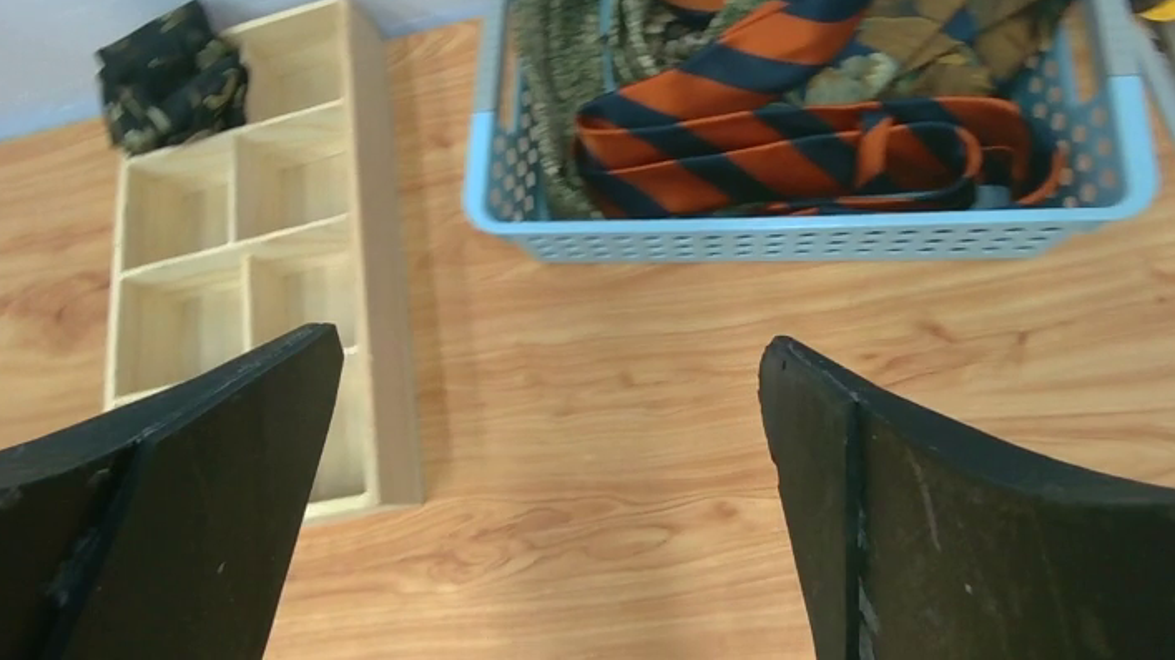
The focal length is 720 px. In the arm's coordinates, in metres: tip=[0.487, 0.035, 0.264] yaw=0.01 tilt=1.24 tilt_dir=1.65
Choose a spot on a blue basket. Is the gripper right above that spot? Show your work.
Blue basket: at (1096, 118)
Where the gripper would land: (662, 449)
Gap right in the image: about 0.203 m
Gap up in the image: about 0.128 m
Image right, in the arm's axes = (cos(yaw), sin(yaw)) = (cos(0.01), sin(0.01)) = (1.000, 0.010)
Image up, in the arm's axes = (-sin(yaw), cos(yaw)) = (-0.010, 1.000)
Move = gap right * image right + gap up * image up = 0.203 * (1.000, 0.010) + 0.128 * (-0.010, 1.000) = (0.202, 0.130) m
Target = tip + move = (0.487, 0.035) + (0.202, 0.130) = (0.689, 0.165) m
Length of the move = sqrt(0.202^2 + 0.130^2) = 0.240 m
Lined up (within 0.02 m)? 0.240 >= 0.02, so no
